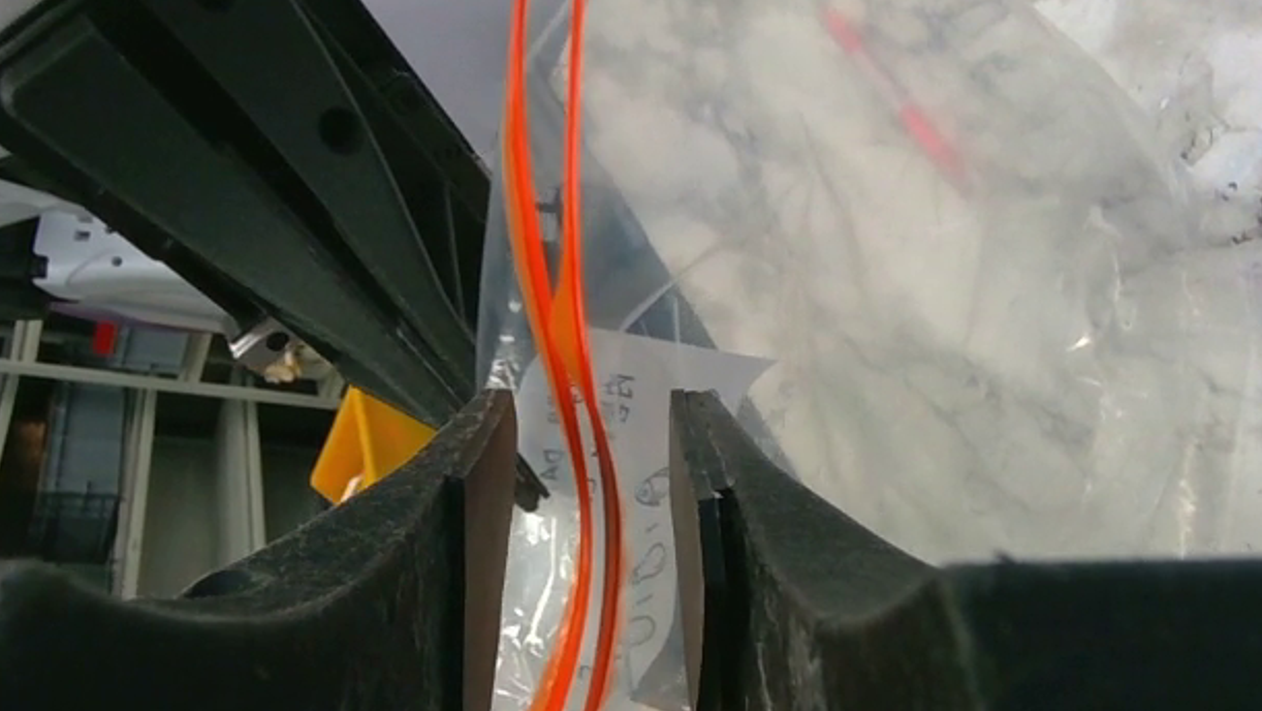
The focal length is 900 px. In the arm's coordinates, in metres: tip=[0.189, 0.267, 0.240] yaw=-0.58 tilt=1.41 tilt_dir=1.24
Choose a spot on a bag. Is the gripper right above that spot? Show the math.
Bag: at (845, 220)
Going straight down, the gripper lands at: (1242, 508)
Error right in the picture ≈ -0.138 m
Error up in the picture ≈ 0.156 m
Picture right, in the arm's axes = (cos(yaw), sin(yaw)) = (cos(-0.58), sin(-0.58)) = (0.836, -0.548)
Picture up, in the arm's axes = (-sin(yaw), cos(yaw)) = (0.548, 0.836)
Move = error right * picture right + error up * picture up = -0.138 * (0.836, -0.548) + 0.156 * (0.548, 0.836) = (-0.030, 0.206) m
New position = tip + move = (0.189, 0.267) + (-0.030, 0.206) = (0.159, 0.473) m
Distance to move = sqrt((-0.030)^2 + 0.206^2) = 0.208 m
Lined up (within 0.02 m)? 0.208 >= 0.02, so no
